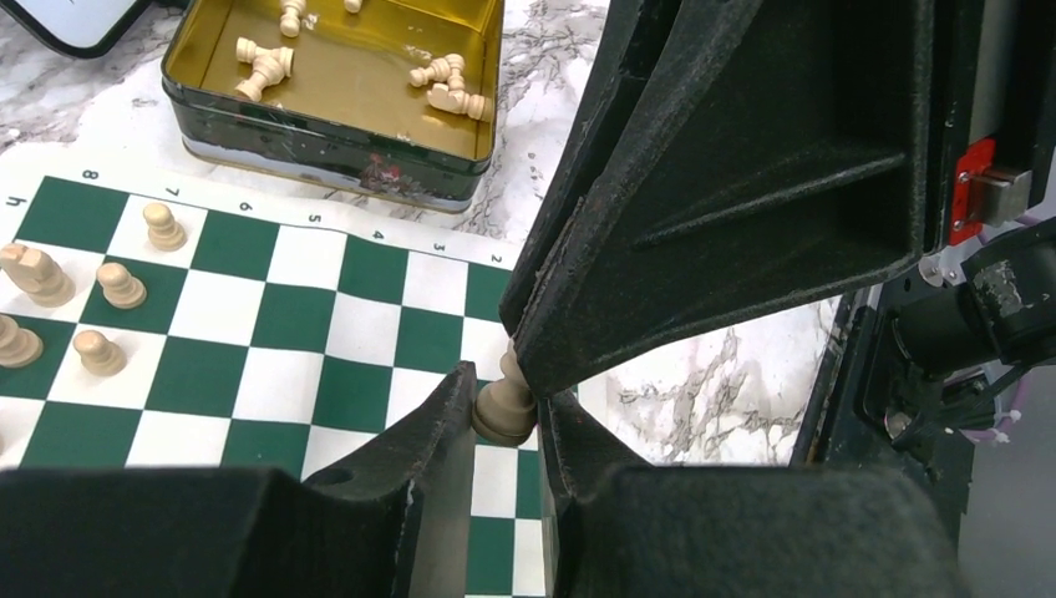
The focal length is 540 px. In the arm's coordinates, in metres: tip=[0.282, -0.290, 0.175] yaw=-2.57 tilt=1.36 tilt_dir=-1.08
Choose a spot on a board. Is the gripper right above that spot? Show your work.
Board: pixel (320, 304)
Where the gripper would land: (506, 373)
Gap right in the image ≈ -0.060 m
Gap up in the image ≈ 0.085 m
Image right, in the arm's axes = (cos(yaw), sin(yaw)) = (cos(-2.57), sin(-2.57)) = (-0.841, -0.541)
Image up, in the arm's axes = (-sin(yaw), cos(yaw)) = (0.541, -0.841)
Move = gap right × image right + gap up × image up = -0.060 × (-0.841, -0.541) + 0.085 × (0.541, -0.841) = (0.096, -0.039) m
New position = tip + move = (0.282, -0.290) + (0.096, -0.039) = (0.378, -0.329) m
Distance to move = √(0.096² + (-0.039)²) = 0.104 m
Lined up (within 0.02 m)? 0.104 ≥ 0.02, so no
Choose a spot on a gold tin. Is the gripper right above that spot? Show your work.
Gold tin: pixel (343, 130)
Where the gripper would land: (506, 373)
Gap right in the image ≈ -0.062 m
Gap up in the image ≈ 0.160 m
Image right, in the arm's axes = (cos(yaw), sin(yaw)) = (cos(-2.57), sin(-2.57)) = (-0.841, -0.541)
Image up, in the arm's axes = (-sin(yaw), cos(yaw)) = (0.541, -0.841)
Move = gap right × image right + gap up × image up = -0.062 × (-0.841, -0.541) + 0.160 × (0.541, -0.841) = (0.139, -0.101) m
New position = tip + move = (0.282, -0.290) + (0.139, -0.101) = (0.421, -0.391) m
Distance to move = √(0.139² + (-0.101)²) = 0.172 m
Lined up (within 0.02 m)? 0.172 ≥ 0.02, so no
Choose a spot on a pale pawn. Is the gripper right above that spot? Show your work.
Pale pawn: pixel (24, 355)
Where the gripper would land: (506, 373)
Gap right in the image ≈ -0.175 m
Gap up in the image ≈ 0.038 m
Image right, in the arm's axes = (cos(yaw), sin(yaw)) = (cos(-2.57), sin(-2.57)) = (-0.841, -0.541)
Image up, in the arm's axes = (-sin(yaw), cos(yaw)) = (0.541, -0.841)
Move = gap right × image right + gap up × image up = -0.175 × (-0.841, -0.541) + 0.038 × (0.541, -0.841) = (0.168, 0.063) m
New position = tip + move = (0.282, -0.290) + (0.168, 0.063) = (0.450, -0.227) m
Distance to move = √(0.168² + 0.063²) = 0.179 m
Lined up (within 0.02 m)? 0.179 ≥ 0.02, so no
